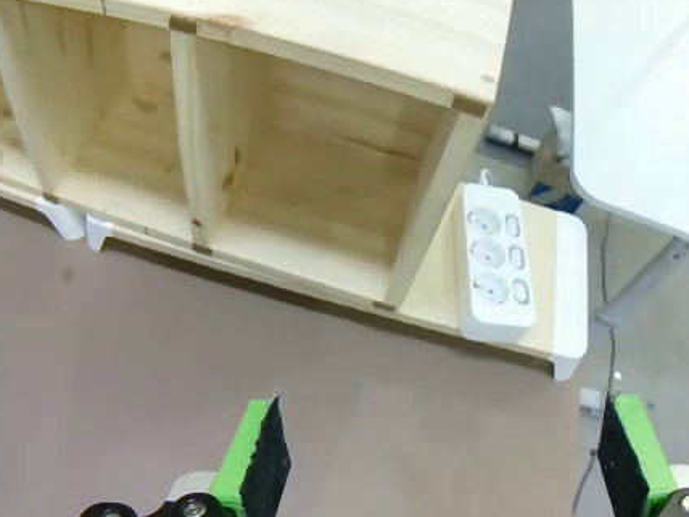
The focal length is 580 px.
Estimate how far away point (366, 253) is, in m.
0.584
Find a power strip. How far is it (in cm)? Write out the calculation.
Position in the image: (496, 255)
Edge pixels: (457, 262), (528, 262)
Span in pixels = 528 − 457 = 71 px
Physical span ≈ 7.5 cm
Distance from the camera = focal length × physical span ÷ span in pixels = 580 × 7.5 ÷ 71 = 61.3 cm
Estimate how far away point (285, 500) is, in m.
0.497
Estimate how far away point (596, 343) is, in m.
1.781
